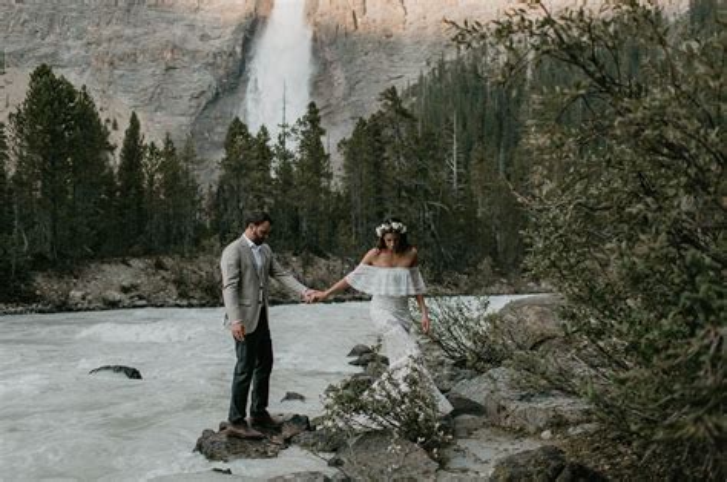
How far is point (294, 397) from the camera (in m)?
11.69
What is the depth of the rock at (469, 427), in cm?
865.6
